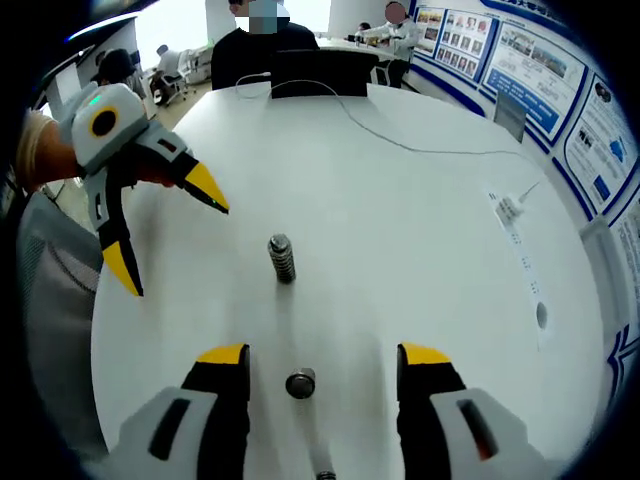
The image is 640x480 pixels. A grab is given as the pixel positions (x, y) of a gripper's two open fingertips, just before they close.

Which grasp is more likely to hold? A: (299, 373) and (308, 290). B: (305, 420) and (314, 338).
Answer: B

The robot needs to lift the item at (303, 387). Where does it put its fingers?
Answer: [[274, 372], [329, 387]]

